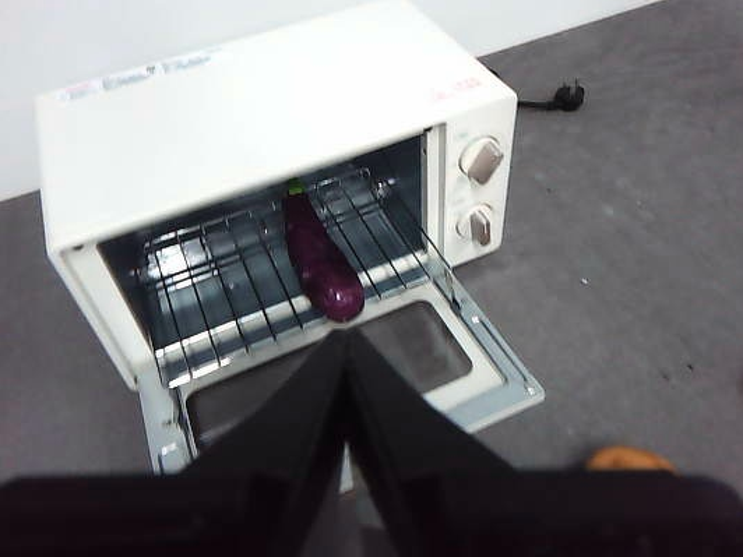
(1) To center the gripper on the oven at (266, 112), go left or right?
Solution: left
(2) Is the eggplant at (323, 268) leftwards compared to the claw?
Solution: yes
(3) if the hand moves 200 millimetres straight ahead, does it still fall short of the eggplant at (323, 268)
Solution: yes
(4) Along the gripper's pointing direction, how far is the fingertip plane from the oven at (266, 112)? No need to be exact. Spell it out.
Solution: three hundred ninety-seven millimetres
